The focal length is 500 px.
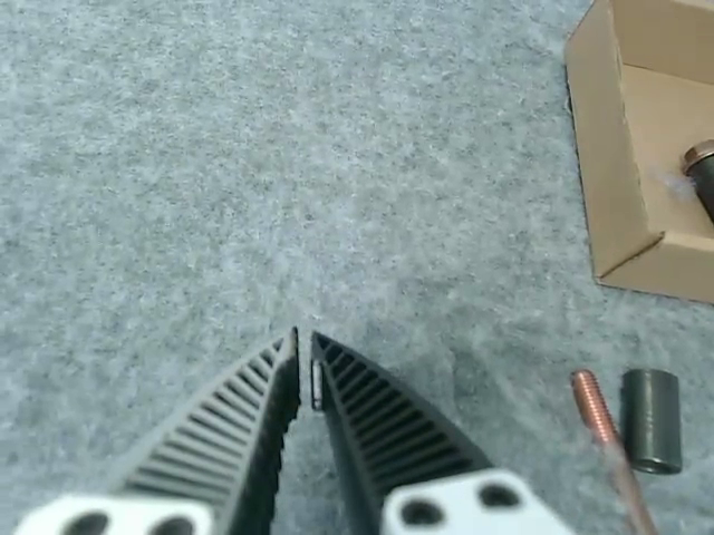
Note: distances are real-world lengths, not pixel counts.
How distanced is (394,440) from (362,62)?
19.3 centimetres

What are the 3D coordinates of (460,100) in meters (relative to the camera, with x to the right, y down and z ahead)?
(0.049, -0.080, 0.236)

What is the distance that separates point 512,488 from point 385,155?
0.16m

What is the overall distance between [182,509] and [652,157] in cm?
25.8

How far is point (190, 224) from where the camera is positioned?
0.19m

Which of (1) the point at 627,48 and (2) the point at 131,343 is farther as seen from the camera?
(1) the point at 627,48

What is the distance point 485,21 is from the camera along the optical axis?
0.27m

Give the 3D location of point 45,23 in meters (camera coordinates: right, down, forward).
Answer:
(-0.139, -0.111, 0.225)

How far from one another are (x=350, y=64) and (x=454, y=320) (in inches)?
5.12

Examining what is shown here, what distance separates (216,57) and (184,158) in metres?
0.06

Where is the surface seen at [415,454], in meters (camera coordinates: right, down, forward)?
(0.011, 0.033, 0.091)

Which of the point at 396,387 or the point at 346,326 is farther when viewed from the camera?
the point at 346,326

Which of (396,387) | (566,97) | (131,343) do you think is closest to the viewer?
(396,387)

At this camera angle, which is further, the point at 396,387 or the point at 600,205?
the point at 600,205

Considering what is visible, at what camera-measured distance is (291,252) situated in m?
0.19

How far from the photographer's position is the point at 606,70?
0.23 metres

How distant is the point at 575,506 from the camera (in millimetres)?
167

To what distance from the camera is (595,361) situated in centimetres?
19.0

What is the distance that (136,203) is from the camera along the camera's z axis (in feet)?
0.63

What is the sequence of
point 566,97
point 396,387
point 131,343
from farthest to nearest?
point 566,97 → point 131,343 → point 396,387

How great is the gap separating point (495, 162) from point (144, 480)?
0.616 feet

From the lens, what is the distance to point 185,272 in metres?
0.18

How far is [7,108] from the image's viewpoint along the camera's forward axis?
0.669 feet
